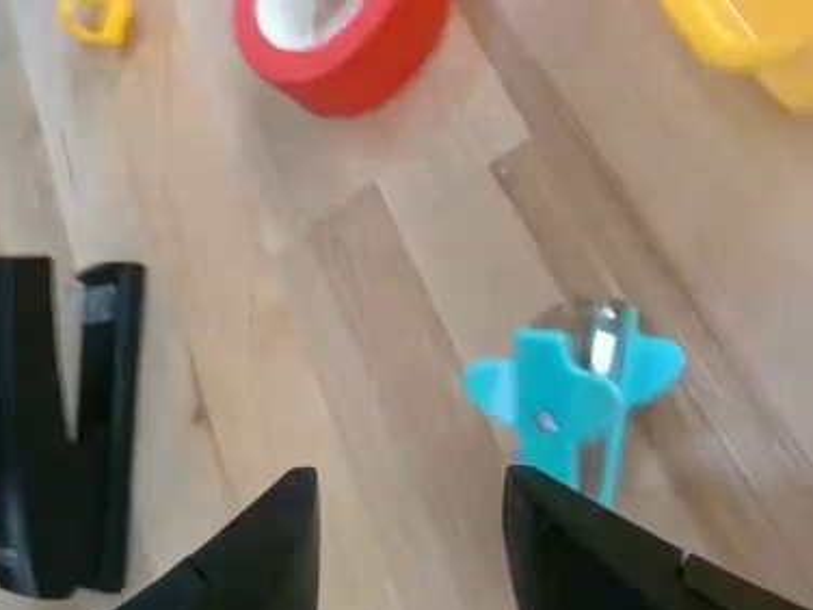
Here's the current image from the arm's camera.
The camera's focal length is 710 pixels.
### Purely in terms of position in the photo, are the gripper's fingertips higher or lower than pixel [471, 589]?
In the photo, the gripper's fingertips appear higher than pixel [471, 589].

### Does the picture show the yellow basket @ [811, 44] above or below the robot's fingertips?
In the picture, the yellow basket @ [811, 44] is above the robot's fingertips.

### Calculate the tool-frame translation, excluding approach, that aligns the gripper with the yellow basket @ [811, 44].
The gripper should go 0.081 metres right and 0.071 metres up.

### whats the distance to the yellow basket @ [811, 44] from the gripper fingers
Roughly 0.125 metres.

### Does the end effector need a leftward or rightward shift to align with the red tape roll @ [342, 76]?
Hmm, left.

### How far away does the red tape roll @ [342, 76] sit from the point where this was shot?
Somewhere near 0.191 metres.

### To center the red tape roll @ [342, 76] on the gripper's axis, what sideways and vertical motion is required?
It's 0.015 metres left and 0.068 metres up.

